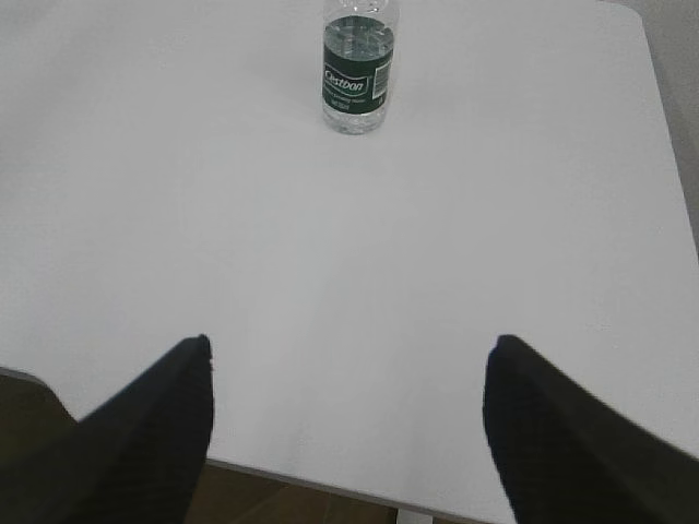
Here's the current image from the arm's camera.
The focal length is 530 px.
The difference in camera distance, the point at (581,128) minus the point at (108,344), is 15.5 cm.
The camera sees the point at (675,465) at a depth of 7.2 cm.
The point at (67,368) appears at a camera distance of 34.6 cm.
In this image, the depth of the point at (30,37) is roughly 54.1 cm.
In camera coordinates, the point at (346,251) has a depth of 41.2 cm.
The point at (581,128) lies at a distance from the point at (108,344) of about 44.5 cm.
The depth of the point at (298,131) is 48.7 cm.
